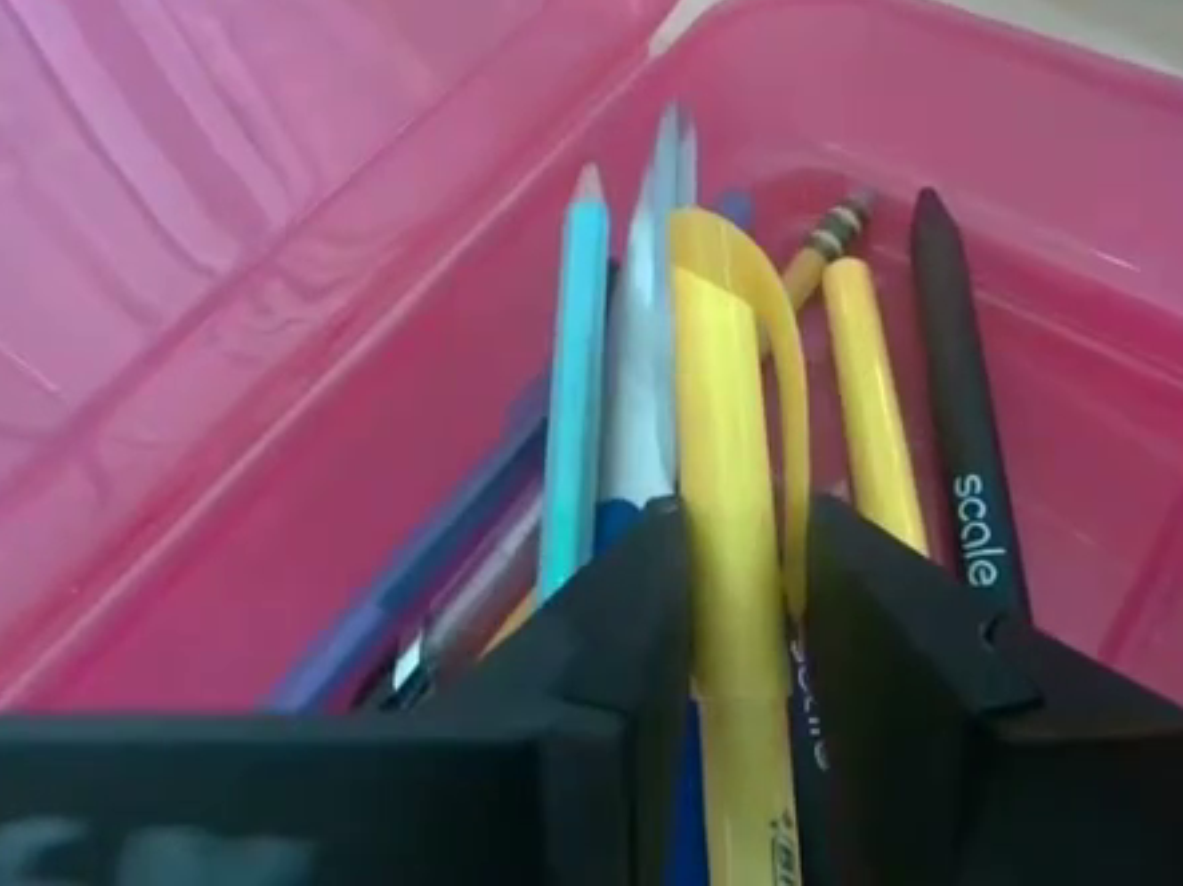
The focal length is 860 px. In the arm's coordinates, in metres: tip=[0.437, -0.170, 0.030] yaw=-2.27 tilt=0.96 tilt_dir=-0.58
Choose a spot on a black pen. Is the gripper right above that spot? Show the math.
Black pen: pixel (965, 460)
Spot straight below the gripper: (751, 546)
Error right in the image ≈ 0.034 m
Error up in the image ≈ 0.022 m
Image right, in the arm's axes = (cos(yaw), sin(yaw)) = (cos(-2.27), sin(-2.27)) = (-0.644, -0.765)
Image up, in the arm's axes = (-sin(yaw), cos(yaw)) = (0.765, -0.644)
Move = error right * image right + error up * image up = 0.034 * (-0.644, -0.765) + 0.022 * (0.765, -0.644) = (-0.005, -0.040) m
New position = tip + move = (0.437, -0.170) + (-0.005, -0.040) = (0.432, -0.210) m
Distance to move = sqrt((-0.005)^2 + (-0.040)^2) = 0.040 m
Lined up (within 0.02 m)? 0.040 >= 0.02, so no
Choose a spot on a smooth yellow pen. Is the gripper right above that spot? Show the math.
Smooth yellow pen: pixel (735, 433)
Spot straight below the gripper: (751, 546)
Error right in the image ≈ 0.001 m
Error up in the image ≈ 0.007 m
Image right, in the arm's axes = (cos(yaw), sin(yaw)) = (cos(-2.27), sin(-2.27)) = (-0.644, -0.765)
Image up, in the arm's axes = (-sin(yaw), cos(yaw)) = (0.765, -0.644)
Move = error right * image right + error up * image up = 0.001 * (-0.644, -0.765) + 0.007 * (0.765, -0.644) = (0.005, -0.005) m
New position = tip + move = (0.437, -0.170) + (0.005, -0.005) = (0.442, -0.175) m
Distance to move = sqrt(0.005^2 + (-0.005)^2) = 0.007 m
Lined up (within 0.02 m)? 0.007 < 0.02, so yes
